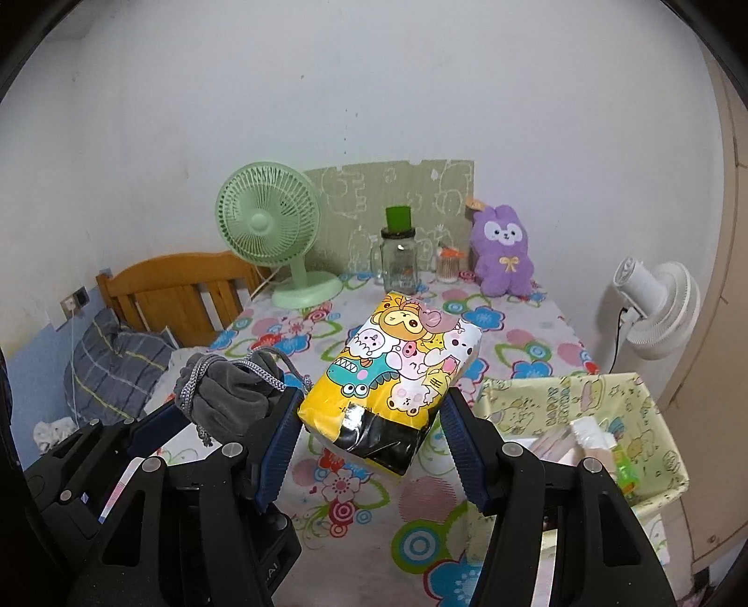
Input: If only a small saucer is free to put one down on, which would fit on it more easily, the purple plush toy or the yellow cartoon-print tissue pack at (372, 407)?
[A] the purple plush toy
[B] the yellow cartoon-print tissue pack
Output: [B]
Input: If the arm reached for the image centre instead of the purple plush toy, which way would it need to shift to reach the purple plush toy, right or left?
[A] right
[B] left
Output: [A]
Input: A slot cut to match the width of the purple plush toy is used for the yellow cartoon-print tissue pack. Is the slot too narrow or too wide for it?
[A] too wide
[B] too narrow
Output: [A]
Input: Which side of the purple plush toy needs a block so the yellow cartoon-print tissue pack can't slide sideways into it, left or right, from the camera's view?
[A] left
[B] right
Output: [A]
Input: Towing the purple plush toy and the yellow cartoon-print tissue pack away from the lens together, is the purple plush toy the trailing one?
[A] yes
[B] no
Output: [B]
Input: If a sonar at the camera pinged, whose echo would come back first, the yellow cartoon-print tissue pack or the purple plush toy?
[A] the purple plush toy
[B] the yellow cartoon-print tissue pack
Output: [B]
